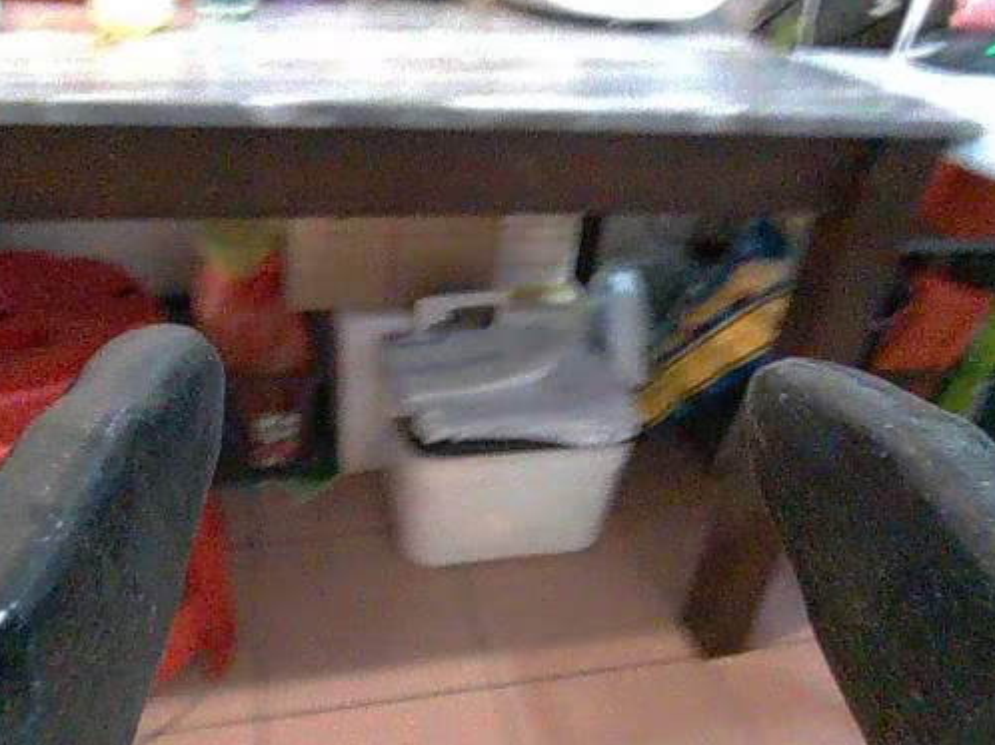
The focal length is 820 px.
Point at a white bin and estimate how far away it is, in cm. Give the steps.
Position in the image: (476, 508)
Edge pixels: (393, 499), (608, 508)
Apparent span = sqrt((608 - 393)**2 + (508 - 499)**2) = 215 px
True span ~ 29.0 cm
Depth = focal length * true span / apparent span = 820 * 29.0 / 215 = 110.6 cm
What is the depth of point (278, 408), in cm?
116.4
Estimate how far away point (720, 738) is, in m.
0.91
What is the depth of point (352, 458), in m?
1.22
